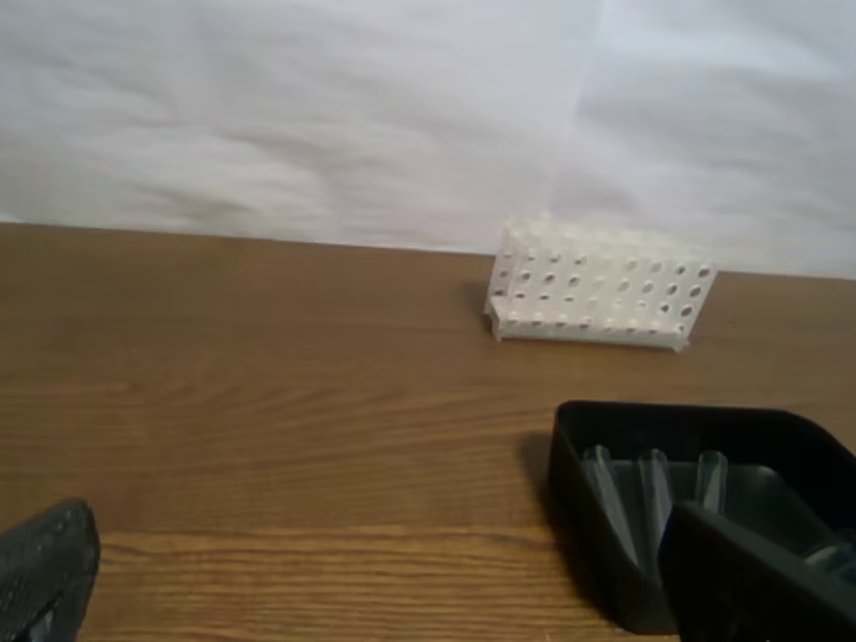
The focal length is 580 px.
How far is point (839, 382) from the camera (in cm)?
51.0
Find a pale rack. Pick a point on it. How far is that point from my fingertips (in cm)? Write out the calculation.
Where the fingertips would meet: pixel (376, 535), depth ≈ 9.7 cm
Pale rack: pixel (607, 286), depth ≈ 48.7 cm
Ahead = object depth - fingertip depth = 48.7 - 9.7 = 39.0 cm
Right of the fingertips ≈ 19.5 cm
Down from the fingertips ≈ -6.7 cm
Distance = sqrt(ahead^2 + right^2 + down^2) = sqrt(39.0^2 + 19.5^2 + (-6.7)^2) = 44.1 cm
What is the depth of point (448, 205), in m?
0.627
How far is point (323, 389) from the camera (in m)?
0.413
